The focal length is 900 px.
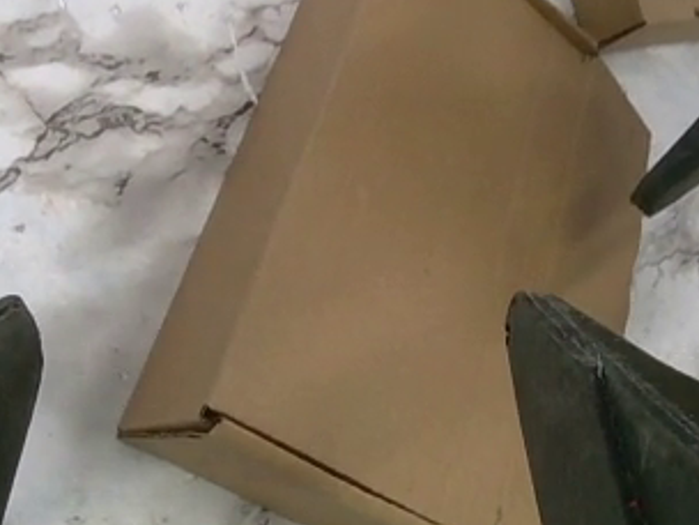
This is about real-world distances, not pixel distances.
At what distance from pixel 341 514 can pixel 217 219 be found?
86 mm

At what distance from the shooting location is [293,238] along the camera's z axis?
0.726 feet

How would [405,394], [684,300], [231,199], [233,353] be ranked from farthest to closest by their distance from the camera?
1. [684,300]
2. [231,199]
3. [405,394]
4. [233,353]

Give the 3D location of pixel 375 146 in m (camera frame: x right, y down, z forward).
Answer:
(0.007, -0.032, 0.243)

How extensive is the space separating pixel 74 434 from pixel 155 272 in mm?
49

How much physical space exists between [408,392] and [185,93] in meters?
0.113

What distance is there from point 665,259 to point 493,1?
17.1 cm

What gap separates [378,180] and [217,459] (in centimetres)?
8.2

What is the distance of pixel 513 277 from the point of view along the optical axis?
267mm

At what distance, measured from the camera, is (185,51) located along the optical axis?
10.76 inches

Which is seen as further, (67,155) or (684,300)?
(684,300)

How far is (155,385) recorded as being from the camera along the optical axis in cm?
23.1

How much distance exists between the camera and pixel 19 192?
23.4 cm

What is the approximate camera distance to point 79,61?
25.1cm

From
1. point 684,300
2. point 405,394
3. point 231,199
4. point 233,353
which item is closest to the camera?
point 233,353

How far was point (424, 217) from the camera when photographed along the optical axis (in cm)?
24.8

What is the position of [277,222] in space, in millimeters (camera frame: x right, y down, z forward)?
(-18, -10, 219)

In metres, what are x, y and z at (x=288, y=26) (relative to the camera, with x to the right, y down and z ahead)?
(-0.021, -0.080, 0.299)

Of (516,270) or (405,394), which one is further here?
(516,270)

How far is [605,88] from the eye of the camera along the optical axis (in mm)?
316

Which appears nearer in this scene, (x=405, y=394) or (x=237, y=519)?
(x=405, y=394)

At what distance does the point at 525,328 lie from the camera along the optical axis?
143mm

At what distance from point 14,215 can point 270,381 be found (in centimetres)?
8.3
